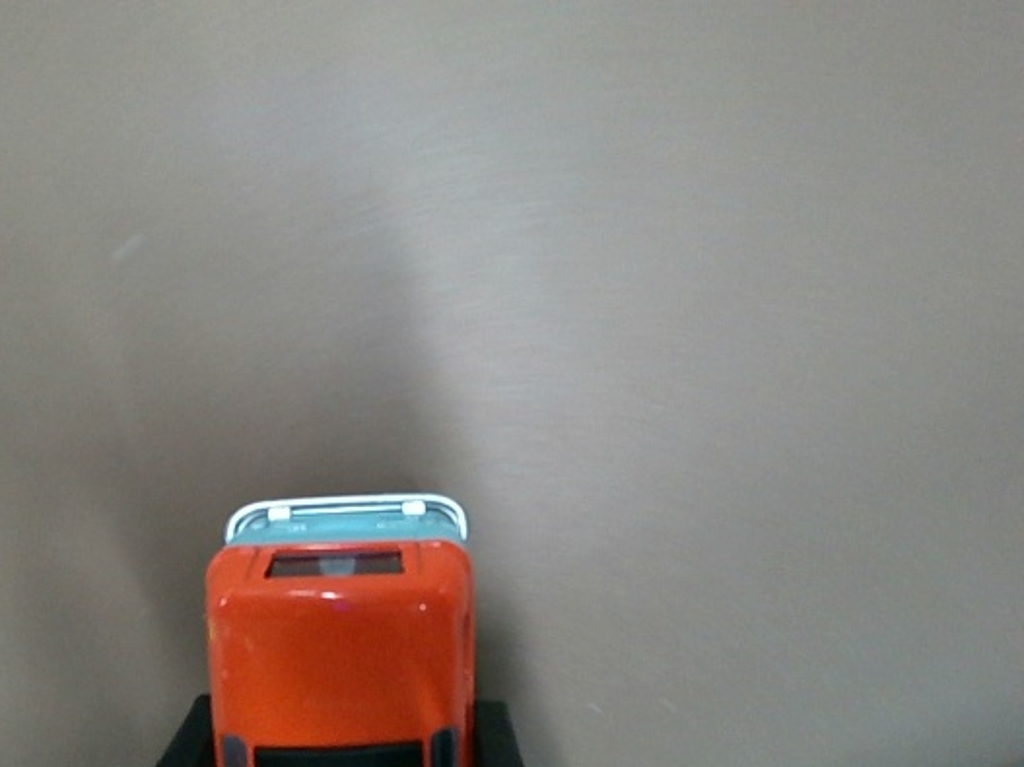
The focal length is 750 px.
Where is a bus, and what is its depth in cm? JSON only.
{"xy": [339, 597], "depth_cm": 12.0}
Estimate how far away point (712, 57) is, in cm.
16.9
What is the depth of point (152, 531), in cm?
17.5
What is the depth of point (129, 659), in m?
0.179
